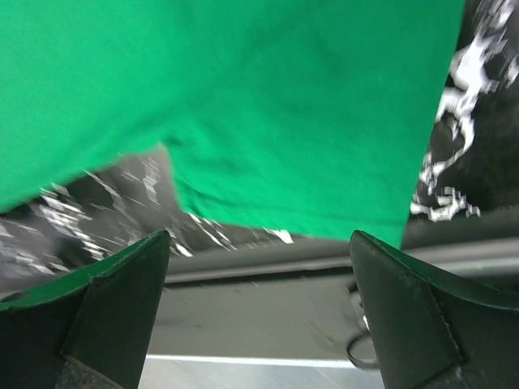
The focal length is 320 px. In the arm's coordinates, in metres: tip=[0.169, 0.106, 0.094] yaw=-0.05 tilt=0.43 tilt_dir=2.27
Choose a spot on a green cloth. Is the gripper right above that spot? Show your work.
Green cloth: pixel (290, 109)
Going straight down, the gripper lands at: (297, 162)
Gap right in the picture ≈ -0.006 m
Gap up in the picture ≈ 0.037 m
Picture right, in the arm's axes = (cos(yaw), sin(yaw)) = (cos(-0.05), sin(-0.05)) = (0.999, -0.050)
Picture up, in the arm's axes = (-sin(yaw), cos(yaw)) = (0.050, 0.999)
Move = gap right × picture right + gap up × picture up = -0.006 × (0.999, -0.050) + 0.037 × (0.050, 0.999) = (-0.004, 0.037) m
New position = tip + move = (0.169, 0.106) + (-0.004, 0.037) = (0.165, 0.143) m
Distance to move = √((-0.004)² + 0.037²) = 0.037 m
Lined up (within 0.02 m)? 0.037 ≥ 0.02, so no
